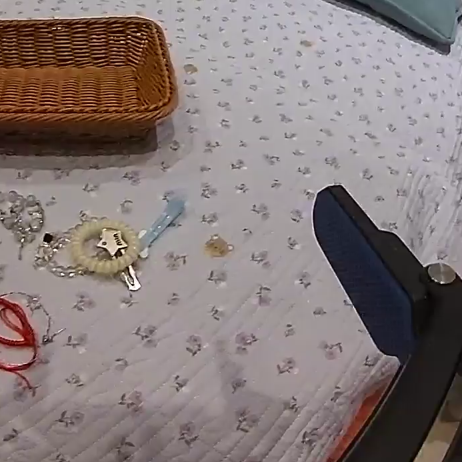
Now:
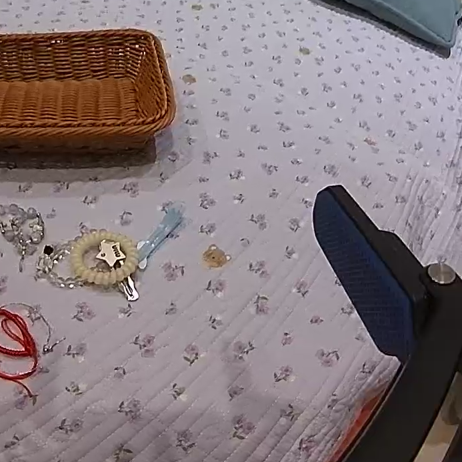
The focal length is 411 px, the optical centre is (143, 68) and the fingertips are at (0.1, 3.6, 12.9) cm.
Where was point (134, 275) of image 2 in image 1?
[135, 264]
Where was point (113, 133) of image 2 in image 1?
[114, 120]
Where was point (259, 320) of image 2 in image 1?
[262, 311]
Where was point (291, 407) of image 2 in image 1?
[294, 400]
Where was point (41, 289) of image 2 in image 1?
[41, 278]
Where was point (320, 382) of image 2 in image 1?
[323, 374]
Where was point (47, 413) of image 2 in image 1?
[47, 405]
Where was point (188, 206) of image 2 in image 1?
[190, 195]
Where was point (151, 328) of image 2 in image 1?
[153, 318]
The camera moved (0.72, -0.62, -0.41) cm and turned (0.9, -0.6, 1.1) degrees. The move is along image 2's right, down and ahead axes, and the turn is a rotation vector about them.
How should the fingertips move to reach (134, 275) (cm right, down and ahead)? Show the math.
In image 1: (135, 264)
Lens distortion: too large to triangulate
Estimated depth ≈ 29.7 cm
Right of the camera ≈ -0.8 cm
Down from the camera ≈ 16.5 cm
Offset = (right, down, depth) − fingertips = (-0.8, 16.5, 29.7) − (0.1, 3.6, 12.9) = (-0.9, 12.9, 16.8) cm
Between the fingers? no
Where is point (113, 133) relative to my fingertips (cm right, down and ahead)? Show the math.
In image 1: (114, 120)
Lens distortion: small
Corrected for the turn = (114, 120) rotated by (-0.9, 0.6, -1.1) degrees = (119, 127)
Parallax in x = 119 − 113 = 6 px, too small to triangulate
Estimated depth ≈ 37.4 cm
Right of the camera = (x − centre x) × depth / focal length = (113 − 143) × 37.4 / 411 = -2.7 cm
Down from the camera = (y − centre y) × depth / focal length = (133 − 68) × 37.4 / 411 = 5.9 cm
Offset = (right, down, depth) − fingertips = (-2.7, 5.9, 37.4) − (0.1, 3.6, 12.9) = (-2.8, 2.3, 24.5) cm
Between the fingers? no
